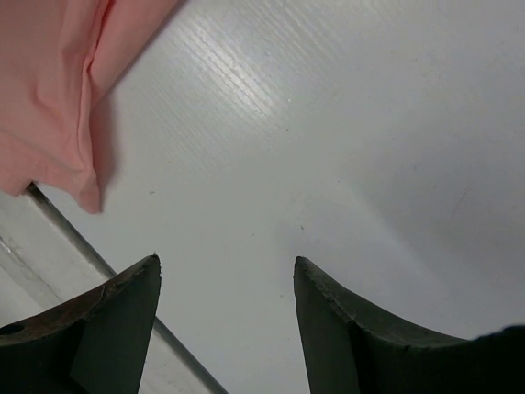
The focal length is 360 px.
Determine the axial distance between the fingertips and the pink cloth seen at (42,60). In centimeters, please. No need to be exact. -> 21
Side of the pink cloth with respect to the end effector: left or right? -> left
